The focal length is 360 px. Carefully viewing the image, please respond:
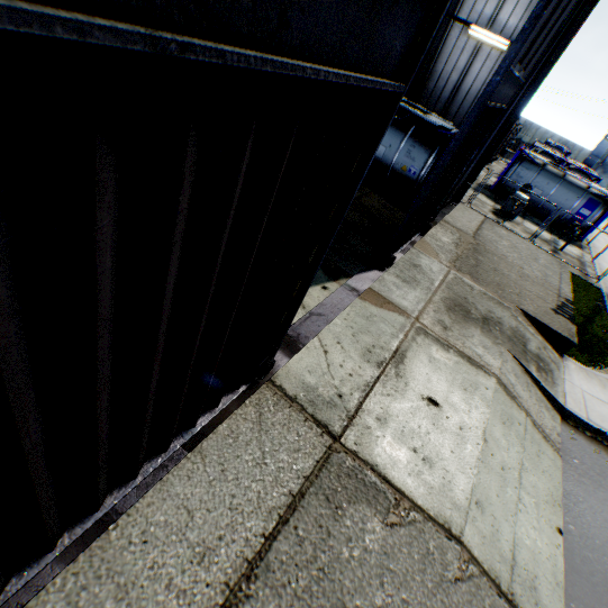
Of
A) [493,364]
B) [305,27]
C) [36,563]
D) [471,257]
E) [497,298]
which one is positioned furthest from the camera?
[471,257]

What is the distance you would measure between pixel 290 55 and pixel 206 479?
14.7ft

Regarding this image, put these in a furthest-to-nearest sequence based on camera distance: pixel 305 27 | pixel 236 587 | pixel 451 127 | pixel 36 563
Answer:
1. pixel 451 127
2. pixel 236 587
3. pixel 36 563
4. pixel 305 27

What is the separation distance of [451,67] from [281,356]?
1620 centimetres

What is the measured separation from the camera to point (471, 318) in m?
10.3

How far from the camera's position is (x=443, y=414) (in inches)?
275

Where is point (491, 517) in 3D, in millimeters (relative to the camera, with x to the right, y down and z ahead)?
(3052, 3508, 5807)

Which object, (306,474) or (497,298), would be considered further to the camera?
(497,298)

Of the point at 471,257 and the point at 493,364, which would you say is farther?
the point at 471,257

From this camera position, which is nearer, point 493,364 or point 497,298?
point 493,364

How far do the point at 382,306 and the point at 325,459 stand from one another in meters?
4.71

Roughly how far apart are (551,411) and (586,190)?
70.8 ft

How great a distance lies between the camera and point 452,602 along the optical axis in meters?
4.45

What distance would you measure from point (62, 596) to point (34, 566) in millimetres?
384

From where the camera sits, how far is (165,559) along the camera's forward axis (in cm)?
365

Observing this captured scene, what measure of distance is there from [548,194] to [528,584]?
86.1 feet

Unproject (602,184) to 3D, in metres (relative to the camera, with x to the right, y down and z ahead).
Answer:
(47.74, -18.77, 61.15)

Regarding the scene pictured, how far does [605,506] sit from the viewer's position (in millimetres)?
7781

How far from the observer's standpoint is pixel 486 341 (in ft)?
31.9

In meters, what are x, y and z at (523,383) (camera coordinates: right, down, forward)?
(5.57, 2.08, 9.33)

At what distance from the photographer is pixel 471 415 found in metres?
7.27

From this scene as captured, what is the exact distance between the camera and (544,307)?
12976mm

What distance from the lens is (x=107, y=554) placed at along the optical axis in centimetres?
349
